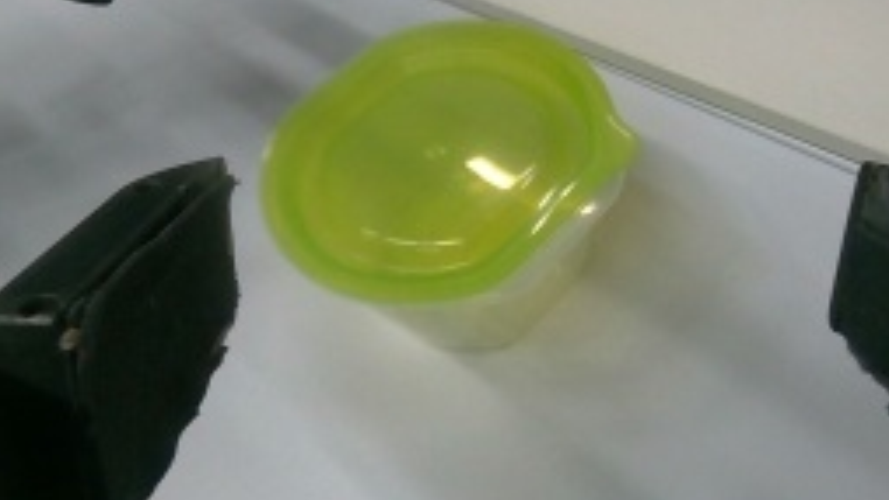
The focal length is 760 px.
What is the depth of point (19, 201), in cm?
35.6
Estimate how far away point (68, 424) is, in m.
0.064
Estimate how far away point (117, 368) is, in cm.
6.7
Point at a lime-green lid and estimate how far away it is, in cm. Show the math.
Pixel: (460, 141)
Edges: (306, 267), (574, 53)
Apparent span = √((574 - 306)² + (267 - 53)²) = 343 px
True span ≈ 9.9 cm
Depth = focal length · true span / apparent span = 760 · 9.9 / 343 = 21.9 cm
